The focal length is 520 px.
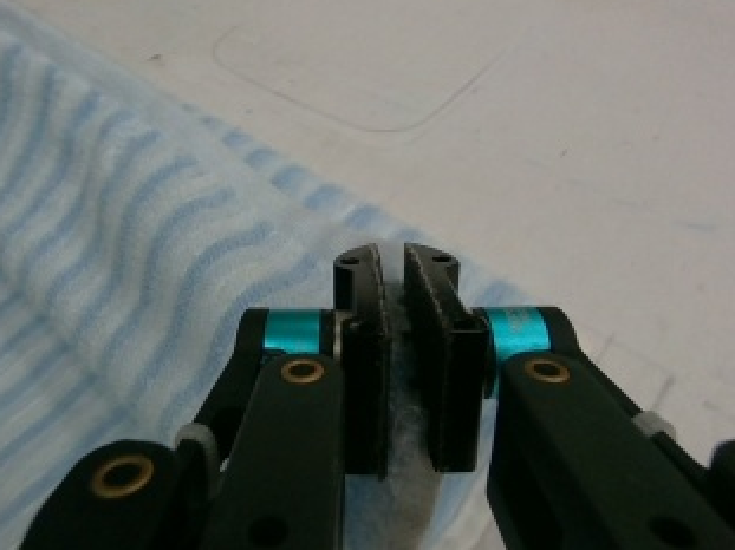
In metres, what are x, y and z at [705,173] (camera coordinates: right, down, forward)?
(0.134, -0.041, 0.211)

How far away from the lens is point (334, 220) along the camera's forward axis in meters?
0.199

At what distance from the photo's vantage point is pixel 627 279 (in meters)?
0.184

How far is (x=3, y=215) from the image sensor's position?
19.2 cm

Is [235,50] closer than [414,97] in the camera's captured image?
No

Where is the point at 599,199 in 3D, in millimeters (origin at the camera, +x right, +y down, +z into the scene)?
(90, -30, 206)

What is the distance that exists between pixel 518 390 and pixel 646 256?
147 mm

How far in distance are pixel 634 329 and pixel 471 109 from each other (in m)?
0.124

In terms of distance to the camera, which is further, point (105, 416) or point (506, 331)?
point (105, 416)

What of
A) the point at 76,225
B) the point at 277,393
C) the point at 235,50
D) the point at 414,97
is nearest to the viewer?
the point at 277,393

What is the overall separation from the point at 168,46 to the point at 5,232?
0.521 feet

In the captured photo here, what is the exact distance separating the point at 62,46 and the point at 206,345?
4.97 inches

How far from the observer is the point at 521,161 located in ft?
0.723

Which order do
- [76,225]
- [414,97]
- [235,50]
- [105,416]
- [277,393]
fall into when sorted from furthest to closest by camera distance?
[235,50], [414,97], [76,225], [105,416], [277,393]

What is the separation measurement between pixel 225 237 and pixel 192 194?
0.021 meters

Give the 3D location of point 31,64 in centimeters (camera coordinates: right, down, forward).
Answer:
(-12.1, -7.6, 17.7)

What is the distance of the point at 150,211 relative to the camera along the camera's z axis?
169 mm

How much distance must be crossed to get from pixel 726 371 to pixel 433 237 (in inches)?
4.01

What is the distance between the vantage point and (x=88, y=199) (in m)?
0.181

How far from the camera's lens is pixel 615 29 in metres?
0.274

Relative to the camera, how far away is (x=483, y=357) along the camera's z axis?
0.263ft

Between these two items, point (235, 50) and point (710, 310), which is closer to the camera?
point (710, 310)

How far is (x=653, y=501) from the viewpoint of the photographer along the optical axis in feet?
0.164
